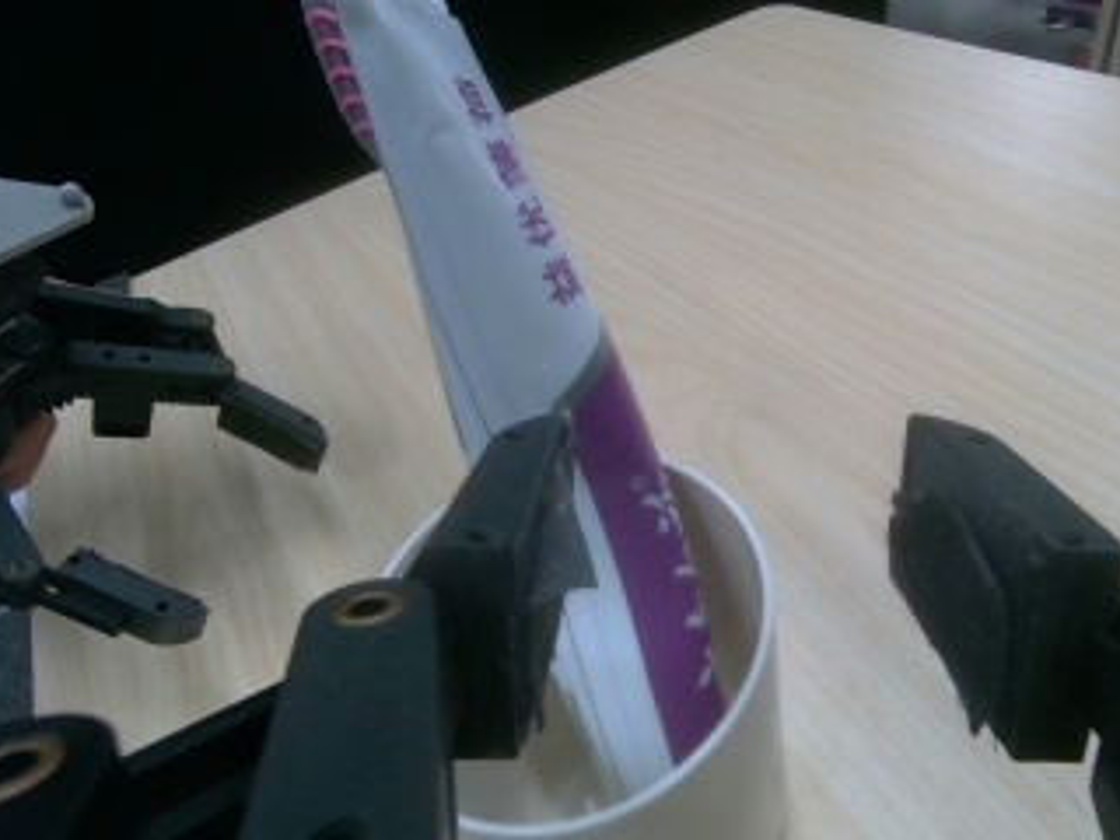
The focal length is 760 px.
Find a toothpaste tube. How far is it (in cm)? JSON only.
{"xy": [523, 341], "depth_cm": 12.7}
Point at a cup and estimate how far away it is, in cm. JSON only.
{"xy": [530, 796], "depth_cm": 20.1}
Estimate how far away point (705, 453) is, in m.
0.289
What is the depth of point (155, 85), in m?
0.556
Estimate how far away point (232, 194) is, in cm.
61.4
